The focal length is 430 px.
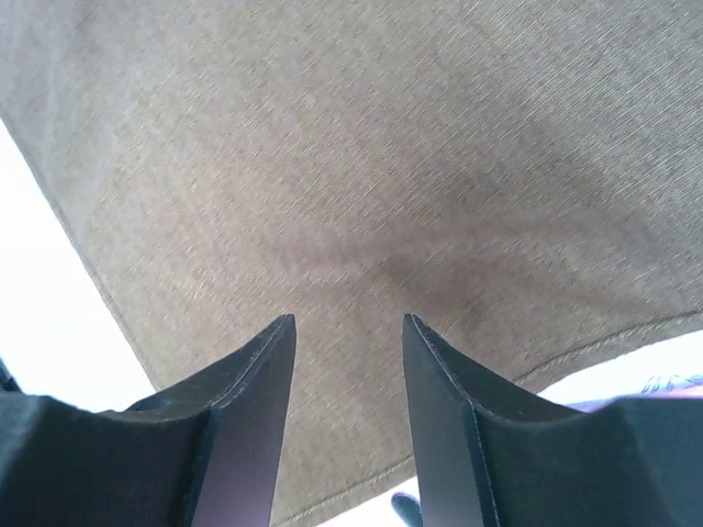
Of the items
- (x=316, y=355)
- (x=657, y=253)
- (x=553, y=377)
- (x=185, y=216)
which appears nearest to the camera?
(x=657, y=253)

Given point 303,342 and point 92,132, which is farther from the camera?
point 92,132

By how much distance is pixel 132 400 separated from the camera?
31.5 centimetres

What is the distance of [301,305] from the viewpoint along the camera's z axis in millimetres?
242

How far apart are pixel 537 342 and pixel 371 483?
117mm

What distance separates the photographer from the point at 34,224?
34.2cm

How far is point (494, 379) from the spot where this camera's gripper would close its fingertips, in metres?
0.067

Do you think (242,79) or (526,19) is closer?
(526,19)

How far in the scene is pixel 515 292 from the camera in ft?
0.632

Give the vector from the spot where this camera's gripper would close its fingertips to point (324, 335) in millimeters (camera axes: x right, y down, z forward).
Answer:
(-14, 18, 88)

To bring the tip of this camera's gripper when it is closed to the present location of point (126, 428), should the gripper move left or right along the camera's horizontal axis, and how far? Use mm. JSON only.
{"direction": "left", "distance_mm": 21}

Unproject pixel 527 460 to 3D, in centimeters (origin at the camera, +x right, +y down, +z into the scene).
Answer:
(2.0, 2.2, 5.0)

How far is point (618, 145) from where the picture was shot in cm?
17.1

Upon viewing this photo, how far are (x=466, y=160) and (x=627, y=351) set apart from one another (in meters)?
0.106

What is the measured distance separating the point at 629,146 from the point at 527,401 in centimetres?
14.2

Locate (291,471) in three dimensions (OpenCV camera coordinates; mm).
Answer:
(-36, 121, 255)

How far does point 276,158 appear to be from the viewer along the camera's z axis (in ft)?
0.782

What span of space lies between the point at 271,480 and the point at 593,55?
191 mm

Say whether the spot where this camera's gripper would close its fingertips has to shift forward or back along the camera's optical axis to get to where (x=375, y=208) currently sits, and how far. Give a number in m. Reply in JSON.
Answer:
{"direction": "forward", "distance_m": 0.067}

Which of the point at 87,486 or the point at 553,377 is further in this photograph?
the point at 553,377

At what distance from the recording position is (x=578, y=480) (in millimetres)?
40

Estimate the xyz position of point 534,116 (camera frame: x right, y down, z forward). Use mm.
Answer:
(77, -64, 182)

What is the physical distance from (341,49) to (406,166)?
0.069m

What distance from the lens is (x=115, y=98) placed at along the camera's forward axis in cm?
28.8

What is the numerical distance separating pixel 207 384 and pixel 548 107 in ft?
0.563

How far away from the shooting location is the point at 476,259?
198 mm

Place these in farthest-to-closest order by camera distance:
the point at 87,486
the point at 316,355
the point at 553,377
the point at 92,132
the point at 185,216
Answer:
1. the point at 92,132
2. the point at 185,216
3. the point at 316,355
4. the point at 553,377
5. the point at 87,486
